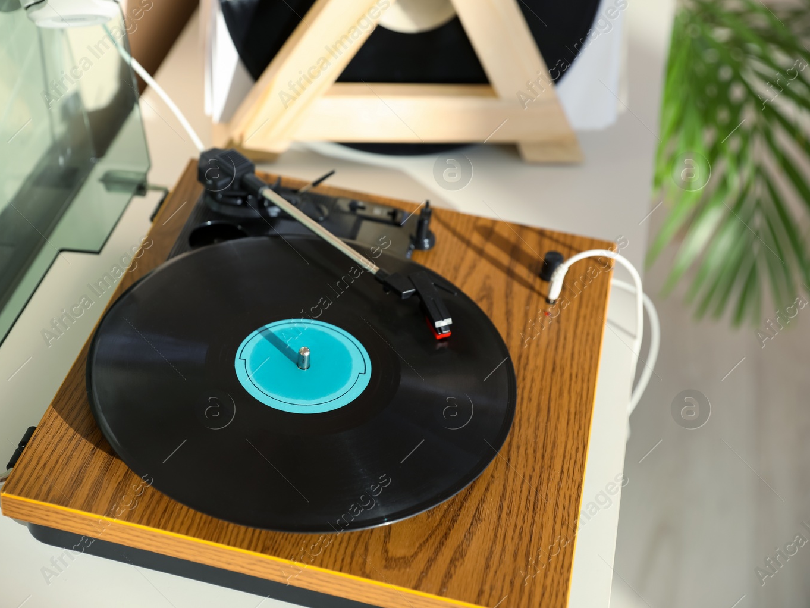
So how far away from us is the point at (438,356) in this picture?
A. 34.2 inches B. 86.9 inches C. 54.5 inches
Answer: A
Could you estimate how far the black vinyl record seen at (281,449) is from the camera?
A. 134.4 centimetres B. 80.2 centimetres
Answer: B
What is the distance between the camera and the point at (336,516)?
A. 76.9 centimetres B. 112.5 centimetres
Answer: A
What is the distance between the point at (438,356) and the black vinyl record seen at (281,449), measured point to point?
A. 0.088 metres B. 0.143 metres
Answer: B
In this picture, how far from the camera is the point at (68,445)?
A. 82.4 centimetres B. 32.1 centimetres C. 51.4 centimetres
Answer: A
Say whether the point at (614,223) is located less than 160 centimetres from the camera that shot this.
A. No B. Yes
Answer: B
